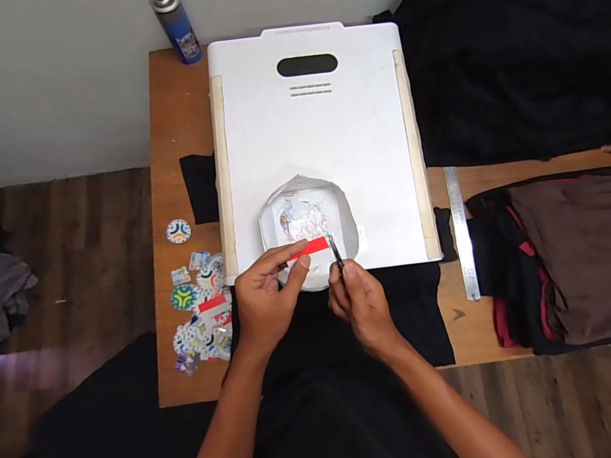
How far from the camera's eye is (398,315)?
68.2 centimetres

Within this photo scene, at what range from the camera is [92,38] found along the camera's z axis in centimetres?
145.5

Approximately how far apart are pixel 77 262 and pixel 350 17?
62.97 inches

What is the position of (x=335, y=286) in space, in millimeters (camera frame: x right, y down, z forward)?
(40, 76, 406)

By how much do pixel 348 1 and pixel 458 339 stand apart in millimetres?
875

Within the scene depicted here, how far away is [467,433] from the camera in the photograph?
35.8 cm

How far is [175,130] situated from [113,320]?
46.71 inches

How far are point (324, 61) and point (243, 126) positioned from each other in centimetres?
21.4

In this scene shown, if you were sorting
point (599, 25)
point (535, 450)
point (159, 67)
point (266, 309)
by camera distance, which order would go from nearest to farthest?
1. point (266, 309)
2. point (599, 25)
3. point (159, 67)
4. point (535, 450)

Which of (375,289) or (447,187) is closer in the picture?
(375,289)

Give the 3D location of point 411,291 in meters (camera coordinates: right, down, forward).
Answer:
(0.237, 0.140, 0.683)

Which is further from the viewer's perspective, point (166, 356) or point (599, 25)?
point (166, 356)

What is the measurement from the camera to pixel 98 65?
151.7 cm

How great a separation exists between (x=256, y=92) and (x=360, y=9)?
0.430 meters

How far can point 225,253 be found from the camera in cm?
56.7

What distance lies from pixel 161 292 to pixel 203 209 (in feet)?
0.707

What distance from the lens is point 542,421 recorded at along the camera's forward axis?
1370 millimetres

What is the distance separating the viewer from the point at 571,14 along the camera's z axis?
503mm

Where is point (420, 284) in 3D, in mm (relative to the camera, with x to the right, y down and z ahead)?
(256, 124, 680)

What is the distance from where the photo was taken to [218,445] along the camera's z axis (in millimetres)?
340

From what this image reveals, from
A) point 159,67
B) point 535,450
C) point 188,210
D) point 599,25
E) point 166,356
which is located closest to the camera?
point 599,25

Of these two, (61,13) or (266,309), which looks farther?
(61,13)

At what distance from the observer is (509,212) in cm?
63.6
